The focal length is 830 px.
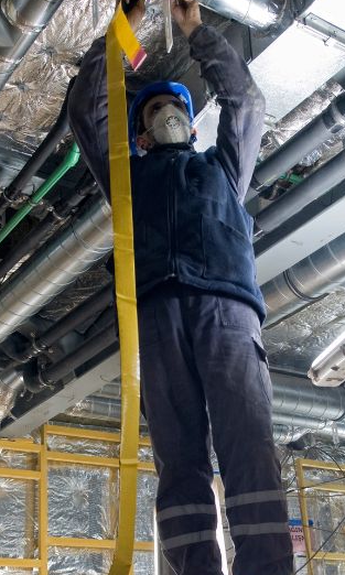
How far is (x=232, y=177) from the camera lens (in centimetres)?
209

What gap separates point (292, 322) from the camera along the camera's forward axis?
4.85 meters

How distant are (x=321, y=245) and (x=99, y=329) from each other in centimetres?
119

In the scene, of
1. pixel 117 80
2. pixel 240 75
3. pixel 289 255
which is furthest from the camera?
pixel 289 255

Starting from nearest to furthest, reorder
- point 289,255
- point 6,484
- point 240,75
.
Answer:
1. point 240,75
2. point 289,255
3. point 6,484

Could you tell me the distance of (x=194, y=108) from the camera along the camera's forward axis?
9.10 feet

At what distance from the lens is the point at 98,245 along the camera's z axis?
3126mm

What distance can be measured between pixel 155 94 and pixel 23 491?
3.33m

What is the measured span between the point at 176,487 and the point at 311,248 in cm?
187

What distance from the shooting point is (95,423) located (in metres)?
5.51

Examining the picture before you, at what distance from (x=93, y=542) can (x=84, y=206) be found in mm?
2568

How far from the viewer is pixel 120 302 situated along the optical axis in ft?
4.92

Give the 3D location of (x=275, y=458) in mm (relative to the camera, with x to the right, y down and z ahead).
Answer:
(212, 355, 1714)

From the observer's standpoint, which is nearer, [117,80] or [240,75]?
[117,80]

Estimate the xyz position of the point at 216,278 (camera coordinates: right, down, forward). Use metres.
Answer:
(0.10, -0.02, 1.84)

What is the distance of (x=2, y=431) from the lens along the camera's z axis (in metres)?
4.88

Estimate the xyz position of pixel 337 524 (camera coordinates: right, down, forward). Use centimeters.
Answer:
(119, 171, 594)

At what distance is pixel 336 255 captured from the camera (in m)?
3.49

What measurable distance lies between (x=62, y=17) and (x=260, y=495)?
1.68 meters

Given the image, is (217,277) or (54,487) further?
(54,487)

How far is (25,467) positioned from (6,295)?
1.80m

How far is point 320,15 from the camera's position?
7.55 ft

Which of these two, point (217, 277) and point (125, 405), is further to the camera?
point (217, 277)
